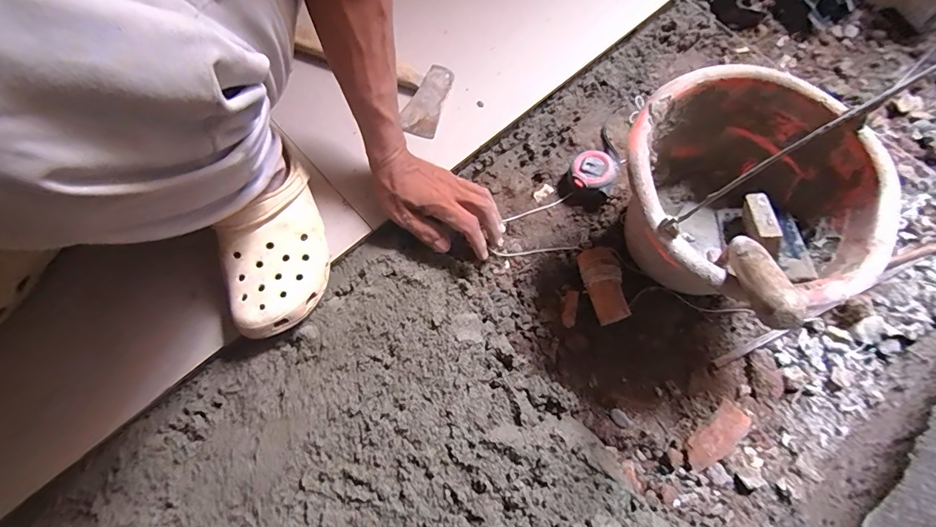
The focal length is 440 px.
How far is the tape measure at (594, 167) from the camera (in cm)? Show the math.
Edge pixels: (569, 169), (619, 169)
Real size ≈ 6.8 cm
Apparent size = 619 − 569 = 50 px
Distance from the camera = focal length × real size / apparent size = 440 × 6.8 / 50 = 59.8 cm
